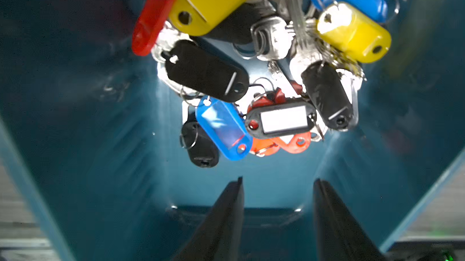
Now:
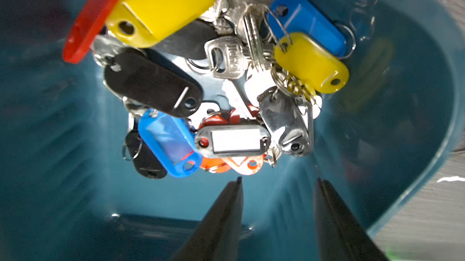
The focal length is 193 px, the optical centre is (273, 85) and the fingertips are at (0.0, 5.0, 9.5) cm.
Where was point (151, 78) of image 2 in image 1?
[204, 66]
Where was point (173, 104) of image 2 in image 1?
[225, 90]
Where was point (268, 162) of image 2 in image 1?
[314, 140]
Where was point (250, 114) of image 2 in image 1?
[295, 92]
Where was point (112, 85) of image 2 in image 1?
[172, 77]
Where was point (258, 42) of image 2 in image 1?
[301, 18]
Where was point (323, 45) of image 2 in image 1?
[364, 12]
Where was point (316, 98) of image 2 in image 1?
[359, 68]
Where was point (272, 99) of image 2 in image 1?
[317, 74]
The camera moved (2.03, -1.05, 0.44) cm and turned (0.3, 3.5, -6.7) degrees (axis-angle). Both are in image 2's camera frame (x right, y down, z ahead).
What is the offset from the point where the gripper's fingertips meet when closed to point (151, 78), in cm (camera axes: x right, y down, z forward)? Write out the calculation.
Match in image 1: (204, 66)
Lens distortion: small
Corrected for the turn = (204, 66) rotated by (-0.3, -3.5, 6.7) degrees = (193, 58)
Parallax in x = 193 - 151 = 42 px
Pixels from centre = 193 - 273 = -80 px
Depth = (focal length * move right - pixels from centre * move ahead) / parallax = (193 * 2.03 - (-80) * 0.44) / 42 = (391.79 - (-35.2)) / 42 = 426.99 / 42 = 10.2 cm
Right of the camera = (x - centre x) * depth / focal length = (151 - 273) * 10.2 / 193 = -6.4 cm
Down from the camera = (y - centre y) * depth / focal length = (78 - 85) * 10.2 / 193 = -0.4 cm
Offset = (right, down, depth) - fingertips = (-6.4, -0.4, 10.2) - (0.0, 5.0, 9.5) = (-6.4, -5.4, 0.7) cm
Between the fingers? no
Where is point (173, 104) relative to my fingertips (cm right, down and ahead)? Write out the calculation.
Match in image 1: (225, 90)
Lens distortion: small
Corrected for the turn = (225, 90) rotated by (-0.3, -3.5, 6.7) degrees = (212, 85)
Parallax in x = 212 - 173 = 39 px
Pixels from centre = 212 - 273 = -61 px
Depth = (focal length * move right - pixels from centre * move ahead) / parallax = (193 * 2.03 - (-61) * 0.44) / 39 = (391.79 - (-26.84)) / 39 = 418.63 / 39 = 10.7 cm
Right of the camera = (x - centre x) * depth / focal length = (173 - 273) * 10.7 / 193 = -5.5 cm
Down from the camera = (y - centre y) * depth / focal length = (104 - 85) * 10.7 / 193 = 1.1 cm
Offset = (right, down, depth) - fingertips = (-5.5, 1.1, 10.7) - (0.0, 5.0, 9.5) = (-5.5, -3.9, 1.2) cm
Between the fingers? no
